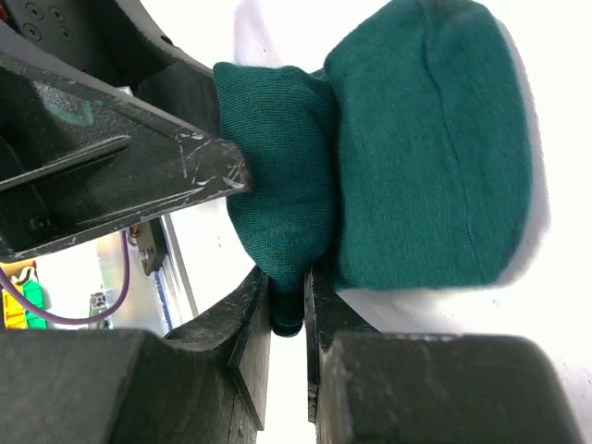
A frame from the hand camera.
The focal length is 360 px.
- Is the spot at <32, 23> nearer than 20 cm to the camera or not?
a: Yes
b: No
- a
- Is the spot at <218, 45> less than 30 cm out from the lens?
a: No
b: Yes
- b
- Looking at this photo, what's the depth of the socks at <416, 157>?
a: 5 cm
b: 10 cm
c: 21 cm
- b
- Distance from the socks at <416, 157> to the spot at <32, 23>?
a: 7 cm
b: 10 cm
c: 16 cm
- c
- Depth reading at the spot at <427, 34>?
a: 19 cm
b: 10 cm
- b
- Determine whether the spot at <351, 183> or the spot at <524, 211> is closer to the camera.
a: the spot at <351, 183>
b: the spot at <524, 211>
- b
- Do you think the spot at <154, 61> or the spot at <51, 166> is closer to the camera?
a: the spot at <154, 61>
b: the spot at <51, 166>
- b
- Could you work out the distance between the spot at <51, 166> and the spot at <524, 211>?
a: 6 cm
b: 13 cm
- b
